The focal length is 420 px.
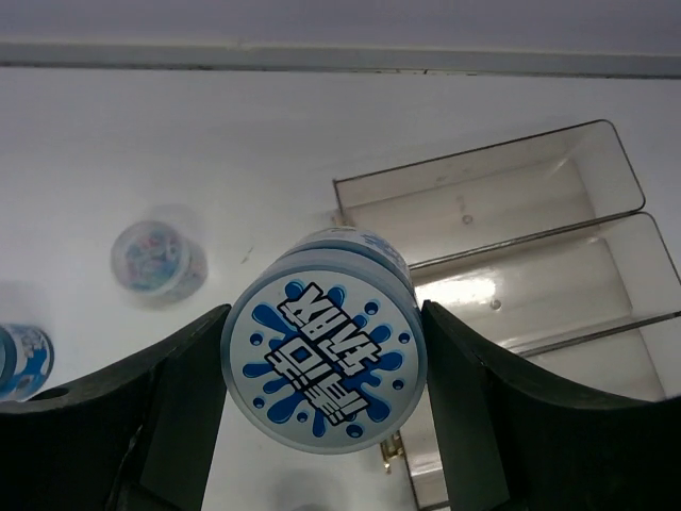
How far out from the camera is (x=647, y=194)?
373 mm

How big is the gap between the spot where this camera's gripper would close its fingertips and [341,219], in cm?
23.6

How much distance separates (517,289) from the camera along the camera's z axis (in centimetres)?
35.5

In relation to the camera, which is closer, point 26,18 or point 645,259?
point 645,259

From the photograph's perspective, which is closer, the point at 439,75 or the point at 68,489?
the point at 68,489

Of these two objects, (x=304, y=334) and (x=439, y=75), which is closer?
(x=304, y=334)

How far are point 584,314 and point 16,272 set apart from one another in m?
0.503

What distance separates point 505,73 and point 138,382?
1.438 feet

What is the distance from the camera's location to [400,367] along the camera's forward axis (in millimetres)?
123

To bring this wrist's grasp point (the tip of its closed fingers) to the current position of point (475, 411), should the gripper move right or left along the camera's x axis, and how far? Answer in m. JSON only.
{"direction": "right", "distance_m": 0.033}

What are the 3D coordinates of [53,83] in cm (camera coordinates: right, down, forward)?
(-29.7, -18.0, 42.8)

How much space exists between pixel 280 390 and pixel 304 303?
2.9cm

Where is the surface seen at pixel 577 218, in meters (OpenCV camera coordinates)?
(0.208, -0.035, 0.370)

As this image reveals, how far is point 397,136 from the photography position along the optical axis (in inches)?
15.61

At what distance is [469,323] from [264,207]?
207 mm

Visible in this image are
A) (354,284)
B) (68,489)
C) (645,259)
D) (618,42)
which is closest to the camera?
(68,489)

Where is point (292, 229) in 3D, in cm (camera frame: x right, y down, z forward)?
(-4.5, -2.6, 38.0)

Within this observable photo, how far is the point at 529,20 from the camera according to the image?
379 mm

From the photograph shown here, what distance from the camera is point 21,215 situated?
1.292 ft

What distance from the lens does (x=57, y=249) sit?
15.13 inches

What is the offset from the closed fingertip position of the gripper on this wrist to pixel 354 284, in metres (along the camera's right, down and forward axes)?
(0.009, -0.012, -0.031)

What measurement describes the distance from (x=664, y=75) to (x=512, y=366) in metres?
0.472

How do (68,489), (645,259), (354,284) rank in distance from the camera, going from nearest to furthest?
(68,489) < (354,284) < (645,259)

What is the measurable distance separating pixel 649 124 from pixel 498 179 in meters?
0.154

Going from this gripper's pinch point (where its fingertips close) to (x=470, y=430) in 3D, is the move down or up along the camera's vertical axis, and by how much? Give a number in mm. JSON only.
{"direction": "down", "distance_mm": 18}

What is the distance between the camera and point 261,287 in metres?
0.121

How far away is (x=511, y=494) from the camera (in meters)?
0.072
